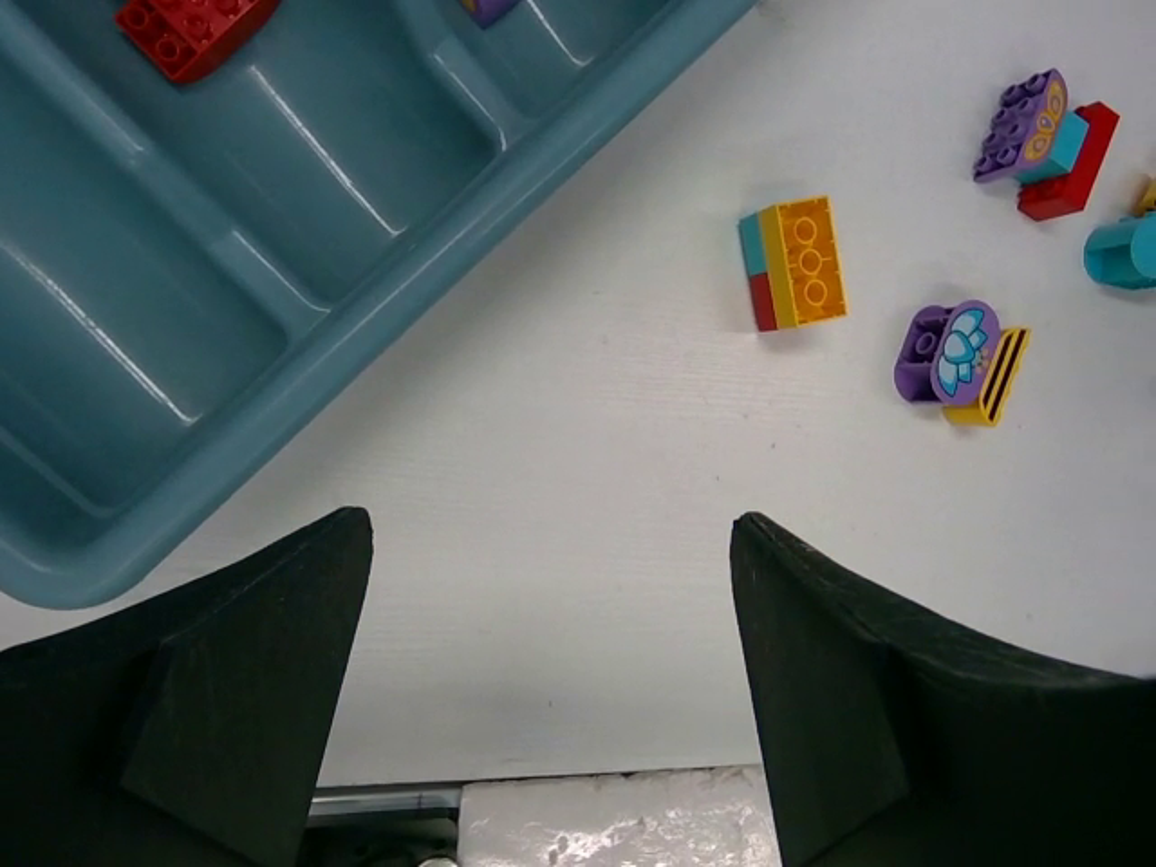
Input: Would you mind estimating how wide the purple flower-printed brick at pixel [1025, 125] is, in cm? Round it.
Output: 4 centimetres
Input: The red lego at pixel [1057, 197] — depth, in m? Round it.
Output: 0.42 metres
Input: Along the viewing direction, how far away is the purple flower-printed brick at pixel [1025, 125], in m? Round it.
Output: 0.41 metres
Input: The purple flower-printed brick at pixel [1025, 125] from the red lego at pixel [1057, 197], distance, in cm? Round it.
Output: 5 centimetres
